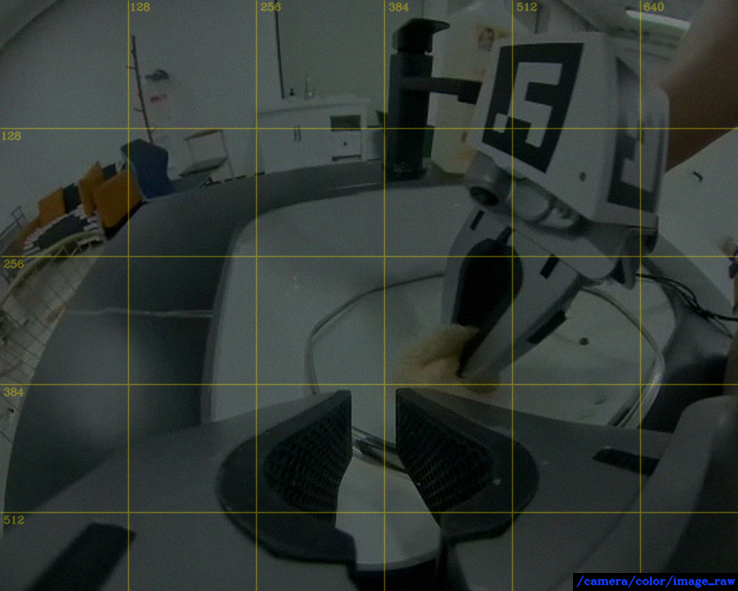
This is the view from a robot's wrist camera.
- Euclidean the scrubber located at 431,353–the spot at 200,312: 5.9 inches
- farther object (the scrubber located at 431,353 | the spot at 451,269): the spot at 451,269
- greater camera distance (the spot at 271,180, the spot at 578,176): the spot at 271,180
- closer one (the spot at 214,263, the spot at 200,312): the spot at 200,312
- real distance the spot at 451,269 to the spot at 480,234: 1.4 inches
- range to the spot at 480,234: 5.7 inches
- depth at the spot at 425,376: 5.4 inches
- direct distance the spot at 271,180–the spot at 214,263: 6.6 inches
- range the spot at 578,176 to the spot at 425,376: 5.0 inches
